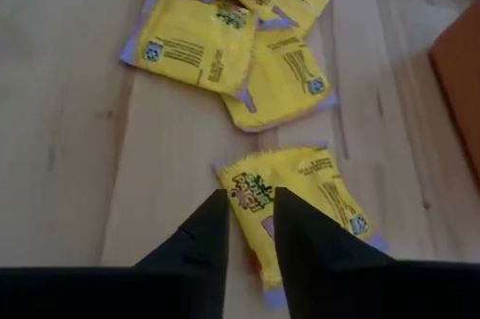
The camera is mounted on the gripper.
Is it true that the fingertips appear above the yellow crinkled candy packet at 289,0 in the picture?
No

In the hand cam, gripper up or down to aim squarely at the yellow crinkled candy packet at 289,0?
Up

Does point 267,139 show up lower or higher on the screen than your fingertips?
Higher

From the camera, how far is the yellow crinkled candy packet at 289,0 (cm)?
24.2cm

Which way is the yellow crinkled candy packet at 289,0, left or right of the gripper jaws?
Right

